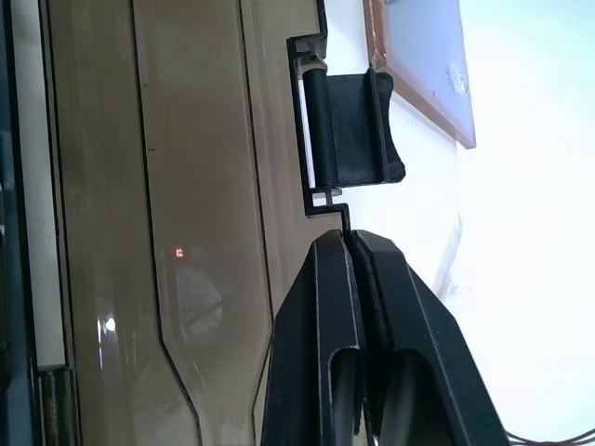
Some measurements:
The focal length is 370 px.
**What depth would a depth sensor at the camera report for the black latch clip? Use a full sentence. Answer "missing" if you can't see it.**
Measured from the camera, the black latch clip is 102 mm away.

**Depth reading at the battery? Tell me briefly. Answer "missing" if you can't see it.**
missing

